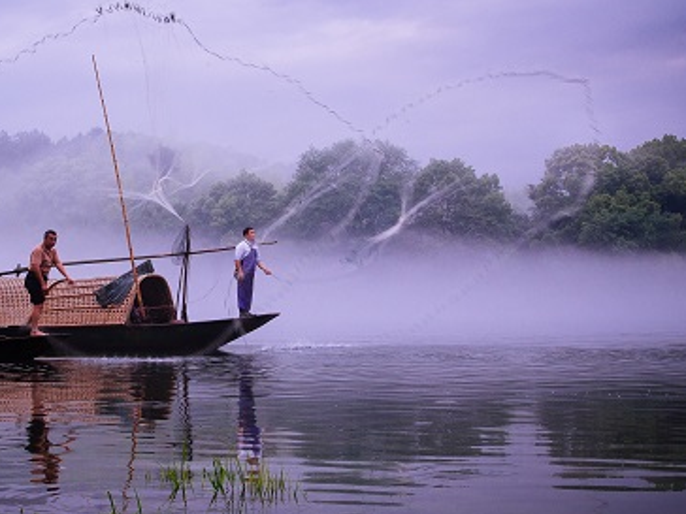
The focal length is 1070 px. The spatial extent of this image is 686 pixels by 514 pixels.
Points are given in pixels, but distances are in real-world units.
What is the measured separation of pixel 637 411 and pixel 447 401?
3.05m

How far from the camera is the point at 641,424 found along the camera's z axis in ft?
49.2

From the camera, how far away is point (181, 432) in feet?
45.7

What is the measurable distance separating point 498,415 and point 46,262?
591 inches

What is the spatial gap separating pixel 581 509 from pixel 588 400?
938 cm

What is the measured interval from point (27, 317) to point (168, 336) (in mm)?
4406

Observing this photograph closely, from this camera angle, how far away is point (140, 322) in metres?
29.2

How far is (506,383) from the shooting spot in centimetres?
2178

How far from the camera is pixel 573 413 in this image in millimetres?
16327

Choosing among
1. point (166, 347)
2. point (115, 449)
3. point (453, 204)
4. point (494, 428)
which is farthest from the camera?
point (453, 204)

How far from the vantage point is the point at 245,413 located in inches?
636

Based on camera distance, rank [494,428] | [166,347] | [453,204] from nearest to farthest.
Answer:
[494,428], [166,347], [453,204]

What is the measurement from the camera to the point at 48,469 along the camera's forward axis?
35.0ft

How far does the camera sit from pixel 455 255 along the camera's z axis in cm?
7254

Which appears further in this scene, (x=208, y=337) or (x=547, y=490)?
(x=208, y=337)

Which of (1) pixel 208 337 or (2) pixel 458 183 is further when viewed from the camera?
(2) pixel 458 183

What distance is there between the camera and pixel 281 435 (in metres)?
13.6

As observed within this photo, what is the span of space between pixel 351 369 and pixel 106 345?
7659 mm

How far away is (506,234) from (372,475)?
213 ft

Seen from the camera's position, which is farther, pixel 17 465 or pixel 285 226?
pixel 285 226

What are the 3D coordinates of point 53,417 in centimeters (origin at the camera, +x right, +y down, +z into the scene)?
(-427, 237, 1542)

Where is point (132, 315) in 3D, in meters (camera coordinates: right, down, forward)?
(-5.92, 1.66, 29.66)

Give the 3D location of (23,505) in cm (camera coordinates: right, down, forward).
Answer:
(-272, 212, 888)
